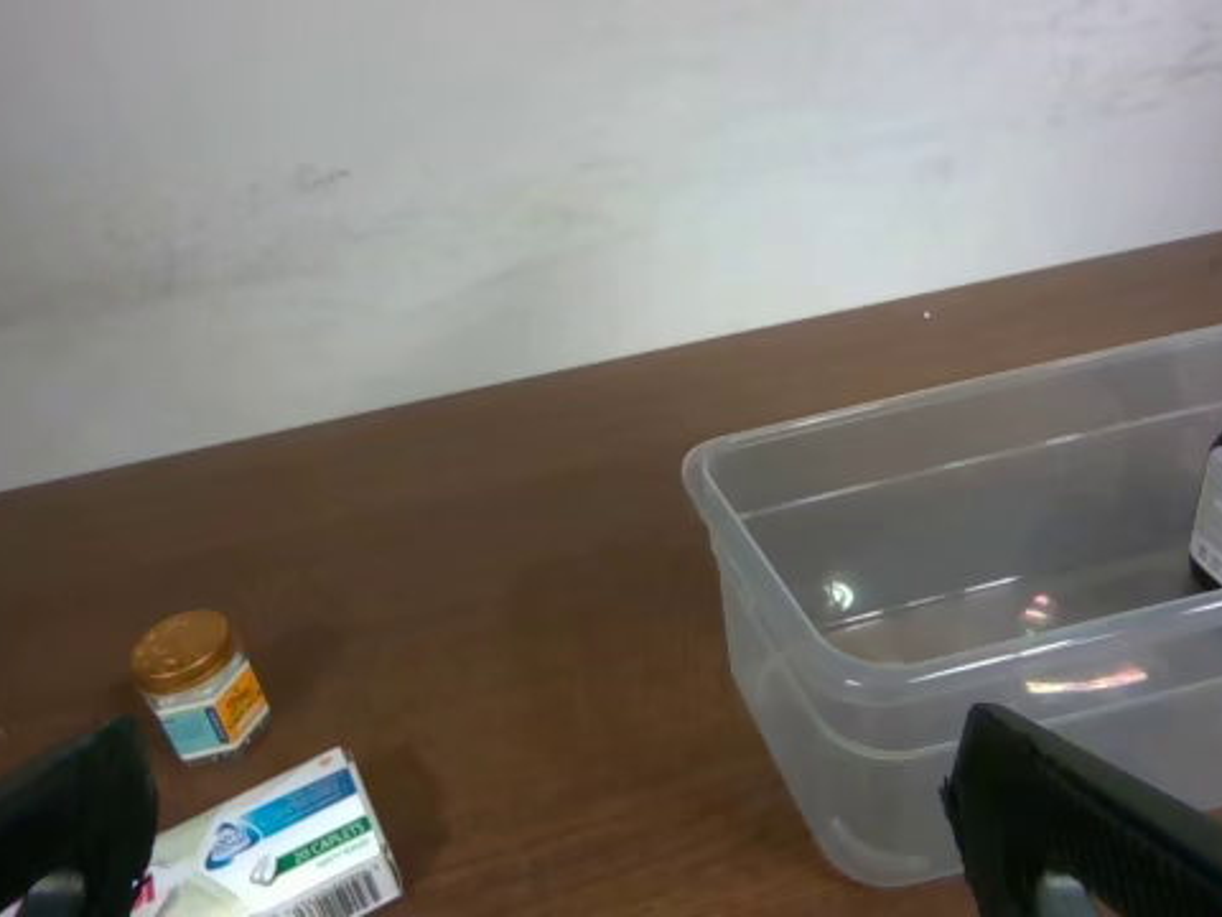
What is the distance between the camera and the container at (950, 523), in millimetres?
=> It's roughly 335 mm from the lens.
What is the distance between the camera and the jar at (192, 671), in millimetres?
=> It's roughly 313 mm from the lens.
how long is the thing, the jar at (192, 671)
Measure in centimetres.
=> 6.0 cm, roughly.
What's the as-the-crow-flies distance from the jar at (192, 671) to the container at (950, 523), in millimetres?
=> About 304 mm.
